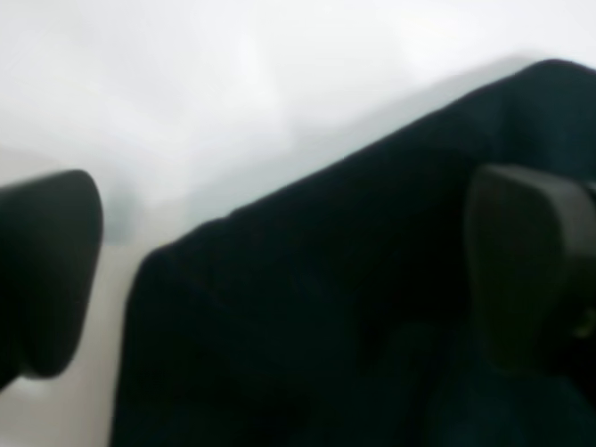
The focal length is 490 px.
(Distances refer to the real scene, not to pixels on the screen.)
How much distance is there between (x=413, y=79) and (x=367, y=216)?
0.049 meters

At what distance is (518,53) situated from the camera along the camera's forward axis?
0.443 ft

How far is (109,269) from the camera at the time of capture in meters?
0.132

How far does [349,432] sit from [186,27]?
0.375 feet

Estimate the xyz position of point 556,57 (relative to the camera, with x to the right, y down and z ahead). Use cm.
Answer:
(7.2, -4.6, 13.5)

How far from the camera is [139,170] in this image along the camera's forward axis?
0.445 ft

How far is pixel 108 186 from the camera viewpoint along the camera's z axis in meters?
0.136

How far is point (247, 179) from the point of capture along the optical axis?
132 millimetres

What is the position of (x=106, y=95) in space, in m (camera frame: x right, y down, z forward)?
(-0.054, -0.036, 0.135)

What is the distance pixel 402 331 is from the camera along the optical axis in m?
0.111

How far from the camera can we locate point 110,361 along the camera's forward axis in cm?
12.5

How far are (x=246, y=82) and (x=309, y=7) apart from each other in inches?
1.09

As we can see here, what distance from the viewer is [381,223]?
11.0 centimetres

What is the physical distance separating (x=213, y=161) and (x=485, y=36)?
83 mm

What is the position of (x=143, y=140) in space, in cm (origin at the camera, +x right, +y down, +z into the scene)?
(-4.3, -2.3, 13.5)

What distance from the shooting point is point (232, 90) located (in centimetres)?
13.5

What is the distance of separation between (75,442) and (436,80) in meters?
0.142

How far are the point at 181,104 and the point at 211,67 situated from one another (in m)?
0.013
